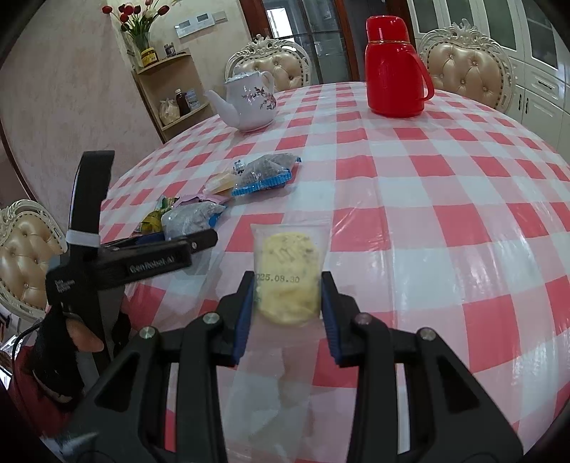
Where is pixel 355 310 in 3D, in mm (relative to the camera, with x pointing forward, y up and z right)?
(86, -38, 29)

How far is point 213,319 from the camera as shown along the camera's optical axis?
77 millimetres

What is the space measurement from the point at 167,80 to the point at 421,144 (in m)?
1.307

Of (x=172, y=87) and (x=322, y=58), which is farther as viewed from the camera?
(x=322, y=58)

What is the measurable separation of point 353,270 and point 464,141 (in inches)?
12.48

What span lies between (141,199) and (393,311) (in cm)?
48.3

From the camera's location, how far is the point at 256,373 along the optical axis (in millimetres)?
125

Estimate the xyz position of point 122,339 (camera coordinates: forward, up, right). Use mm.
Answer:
(128, -102, -144)

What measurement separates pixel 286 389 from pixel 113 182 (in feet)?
4.145

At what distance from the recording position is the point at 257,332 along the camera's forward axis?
0.488ft

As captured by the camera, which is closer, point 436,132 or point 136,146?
point 436,132

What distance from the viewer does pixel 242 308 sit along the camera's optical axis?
0.289ft

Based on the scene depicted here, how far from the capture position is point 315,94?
25.08 inches

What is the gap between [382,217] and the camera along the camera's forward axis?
199mm

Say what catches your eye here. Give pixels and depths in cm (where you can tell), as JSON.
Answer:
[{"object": "clear pouch", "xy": [288, 278]}, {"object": "wooden corner shelf", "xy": [171, 93], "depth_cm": 96.3}, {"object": "round table", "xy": [445, 214], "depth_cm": 17.8}]

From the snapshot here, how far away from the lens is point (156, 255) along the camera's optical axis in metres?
0.128

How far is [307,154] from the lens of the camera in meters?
0.329

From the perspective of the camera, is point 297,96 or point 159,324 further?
point 297,96
